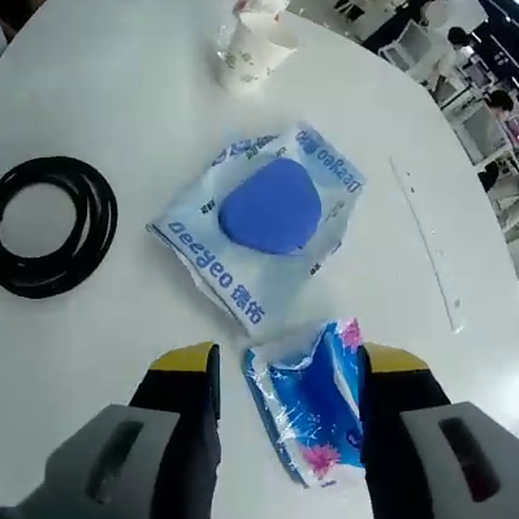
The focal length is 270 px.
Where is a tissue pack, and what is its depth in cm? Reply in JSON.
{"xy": [266, 215], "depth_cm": 22.5}
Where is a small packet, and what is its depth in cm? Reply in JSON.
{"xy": [311, 410], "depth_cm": 17.2}
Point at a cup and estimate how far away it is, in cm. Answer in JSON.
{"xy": [252, 52], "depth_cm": 23.5}
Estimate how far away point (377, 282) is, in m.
0.285
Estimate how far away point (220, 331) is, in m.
0.180
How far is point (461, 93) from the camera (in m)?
2.774
